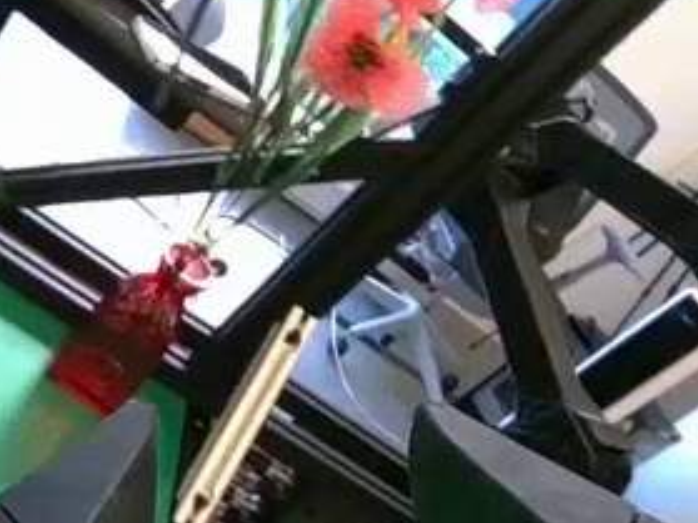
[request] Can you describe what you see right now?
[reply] I see a tilted view of a red glass vase holding pinkish-red flowers on a green surface, with black frame bars behind it, office-style furniture in the background, and dark gripper fingers at the bottom edge.
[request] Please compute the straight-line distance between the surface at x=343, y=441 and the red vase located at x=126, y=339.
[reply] roughly 9.0 in
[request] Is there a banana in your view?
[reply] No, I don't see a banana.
